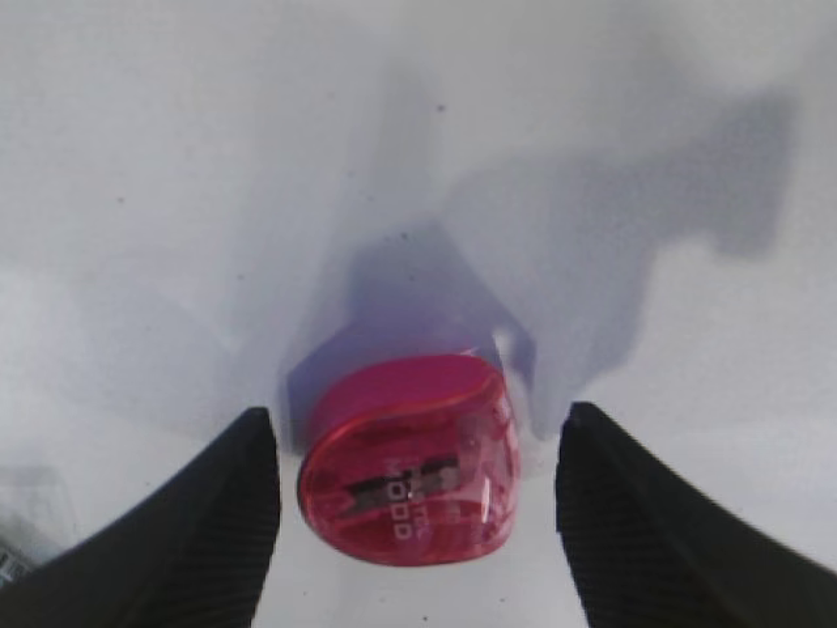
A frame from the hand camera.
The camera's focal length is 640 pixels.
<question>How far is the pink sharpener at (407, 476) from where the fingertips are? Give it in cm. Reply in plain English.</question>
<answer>The gap from the gripper tips to the pink sharpener at (407, 476) is around 1.0 centimetres.</answer>
